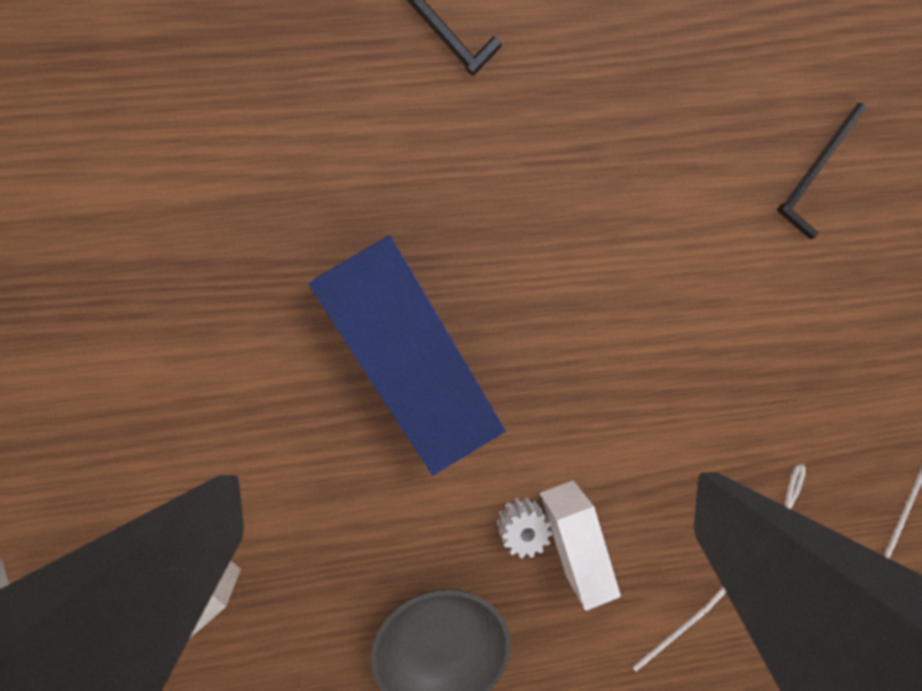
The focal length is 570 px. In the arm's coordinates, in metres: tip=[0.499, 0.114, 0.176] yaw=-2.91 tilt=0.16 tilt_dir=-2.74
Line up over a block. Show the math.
Block: pixel (408, 354)
Going straight down, the gripper lands at: (418, 356)
Gap right in the picture ≈ -0.005 m
Gap up in the picture ≈ 0.001 m
Picture right, in the arm's axes = (cos(yaw), sin(yaw)) = (cos(-2.91), sin(-2.91)) = (-0.973, -0.230)
Picture up, in the arm's axes = (-sin(yaw), cos(yaw)) = (0.230, -0.973)
Move = gap right × picture right + gap up × picture up = -0.005 × (-0.973, -0.230) + 0.001 × (0.230, -0.973) = (0.005, 0.000) m
Goal = tip + move = (0.499, 0.114) + (0.005, 0.000) = (0.504, 0.114) m
Length of the move = √(0.005² + 0.000²) = 0.005 m
Already lined up (within 0.02 m)? 0.005 < 0.02, so yes
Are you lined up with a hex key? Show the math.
Hex key: pixel (454, 41)
Going straight down, the gripper lands at: (418, 356)
Gap right in the picture ≈ 0.023 m
Gap up in the picture ≈ 0.152 m
Picture right, in the arm's axes = (cos(yaw), sin(yaw)) = (cos(-2.91), sin(-2.91)) = (-0.973, -0.230)
Picture up, in the arm's axes = (-sin(yaw), cos(yaw)) = (0.230, -0.973)
Move = gap right × picture right + gap up × picture up = 0.023 × (-0.973, -0.230) + 0.152 × (0.230, -0.973) = (0.013, -0.153) m
Goal = tip + move = (0.499, 0.114) + (0.013, -0.153) = (0.512, -0.039) m
Length of the move = √(0.013² + (-0.153)²) = 0.154 m
Lined up (within 0.02 m)? 0.154 ≥ 0.02, so no
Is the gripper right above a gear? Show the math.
Gear: pixel (523, 536)
Going straight down, the gripper lands at: (418, 356)
Gap right in the picture ≈ 0.060 m
Gap up in the picture ≈ -0.115 m
Picture right, in the arm's axes = (cos(yaw), sin(yaw)) = (cos(-2.91), sin(-2.91)) = (-0.973, -0.230)
Picture up, in the arm's axes = (-sin(yaw), cos(yaw)) = (0.230, -0.973)
Move = gap right × picture right + gap up × picture up = 0.060 × (-0.973, -0.230) + (-0.115) × (0.230, -0.973) = (-0.085, 0.098) m
Goal = tip + move = (0.499, 0.114) + (-0.085, 0.098) = (0.414, 0.212) m
Length of the move = √((-0.085)² + 0.098²) = 0.130 m
Lined up (within 0.02 m)? 0.130 ≥ 0.02, so no
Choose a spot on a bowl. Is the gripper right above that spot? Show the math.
Bowl: pixel (441, 644)
Going straight down, the gripper lands at: (418, 356)
Gap right in the picture ≈ 0.013 m
Gap up in the picture ≈ -0.186 m
Picture right, in the arm's axes = (cos(yaw), sin(yaw)) = (cos(-2.91), sin(-2.91)) = (-0.973, -0.230)
Picture up, in the arm's axes = (-sin(yaw), cos(yaw)) = (0.230, -0.973)
Move = gap right × picture right + gap up × picture up = 0.013 × (-0.973, -0.230) + (-0.186) × (0.230, -0.973) = (-0.055, 0.178) m
Goal = tip + move = (0.499, 0.114) + (-0.055, 0.178) = (0.444, 0.292) m
Length of the move = √((-0.055)² + 0.178²) = 0.186 m
Lined up (within 0.02 m)? 0.186 ≥ 0.02, so no
